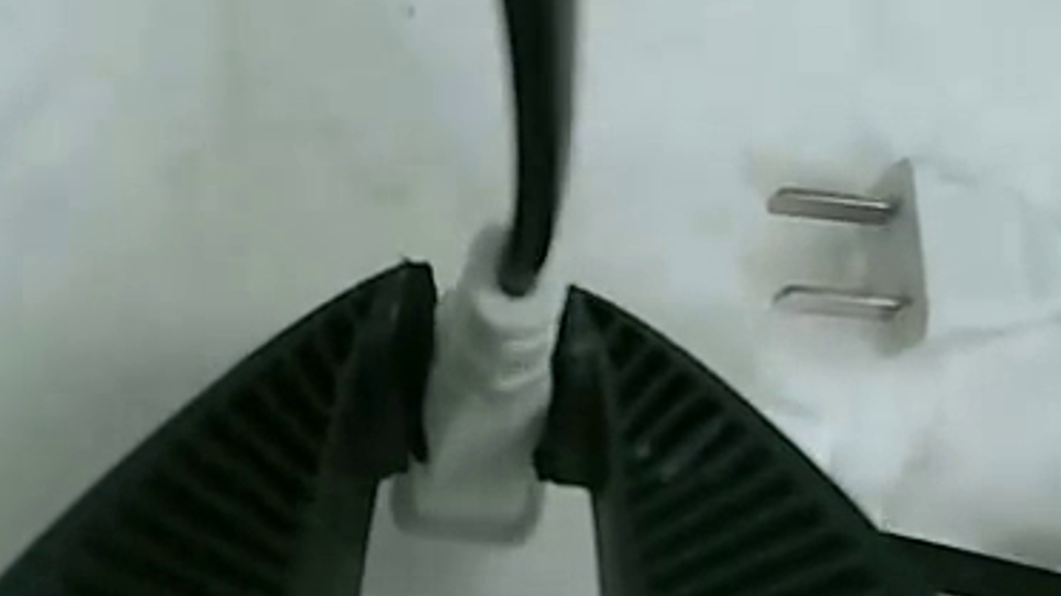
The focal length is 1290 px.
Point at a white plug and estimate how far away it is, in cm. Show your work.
Location: (971, 263)
Endpoints: (973, 184), (991, 331)
Apparent size = √((991 − 973)² + (331 − 184)²) = 148 px
Physical size ≈ 1.9 cm
Depth = focal length × physical size ÷ apparent size = 1290 × 1.9 ÷ 148 = 16.6 cm
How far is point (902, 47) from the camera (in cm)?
17.2
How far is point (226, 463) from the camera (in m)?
0.103
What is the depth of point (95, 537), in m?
0.094
